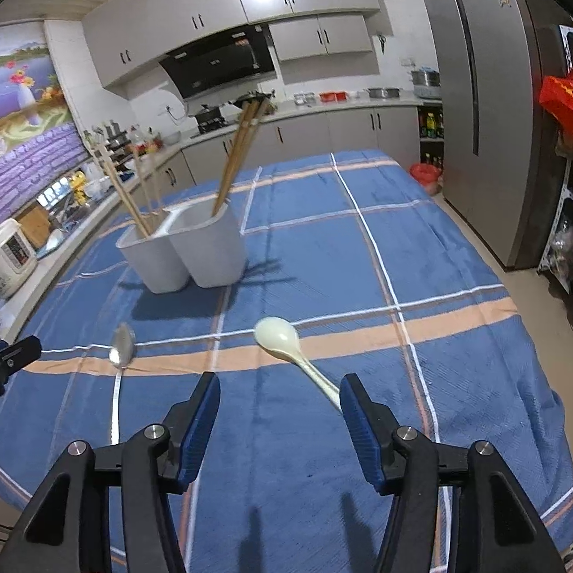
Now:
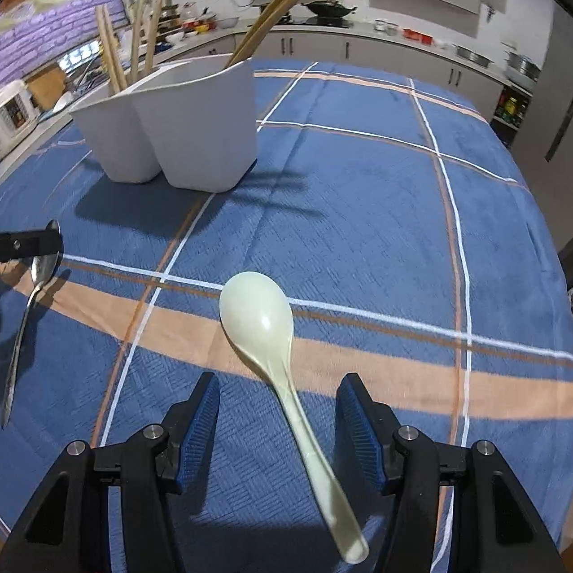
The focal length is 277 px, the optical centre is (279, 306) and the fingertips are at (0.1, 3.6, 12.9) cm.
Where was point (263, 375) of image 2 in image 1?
[288, 358]
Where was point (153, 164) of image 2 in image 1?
[186, 277]
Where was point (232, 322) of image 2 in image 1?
[264, 341]
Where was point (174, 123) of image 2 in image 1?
[199, 250]
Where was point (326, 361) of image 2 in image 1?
[319, 343]
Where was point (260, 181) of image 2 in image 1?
[255, 271]
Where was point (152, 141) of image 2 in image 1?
[185, 263]
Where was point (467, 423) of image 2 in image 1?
[412, 347]
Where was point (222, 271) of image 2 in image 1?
[251, 322]
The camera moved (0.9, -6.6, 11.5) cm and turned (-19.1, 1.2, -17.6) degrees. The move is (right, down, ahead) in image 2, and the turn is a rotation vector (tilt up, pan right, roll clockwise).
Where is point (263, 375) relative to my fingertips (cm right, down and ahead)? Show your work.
In image 1: (288, 358)
Lens distortion: small
With the camera's turn undone = (288, 358) rotated by (19.1, -1.2, 17.6) degrees = (280, 266)
Parallax in y = 266 - 375 = -109 px
Pixels from centre = 266 - 306 = -40 px
Depth = (focal length × move down - pixels from centre × move ahead) / parallax = (277 × (-6.6) - (-40) × 11.5) / (-109) = (-1828.2 - (-460)) / (-109) = -1368.2 / (-109) = 12.6 cm
Right of the camera = (x - centre x) × depth / focal length = (263 - 279) × 12.6 / 277 = -0.7 cm
Down from the camera = (y - centre y) × depth / focal length = (375 - 306) × 12.6 / 277 = 3.1 cm
From the fingertips = (right, down, depth) - fingertips = (-0.7, 3.1, 12.6) - (0.1, 3.6, 12.9) = (-0.8, -0.5, -0.3) cm
Is that point where the fingertips would close? yes
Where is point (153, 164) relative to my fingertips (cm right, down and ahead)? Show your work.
In image 1: (186, 277)
Lens distortion: too large to triangulate
Estimated depth ≈ 19.2 cm
Right of the camera ≈ -10.6 cm
Down from the camera ≈ -12.0 cm
From the fingertips = (right, down, depth) - fingertips = (-10.6, -12.0, 19.2) - (0.1, 3.6, 12.9) = (-10.7, -15.6, 6.3) cm
Is that point where the fingertips would close? no
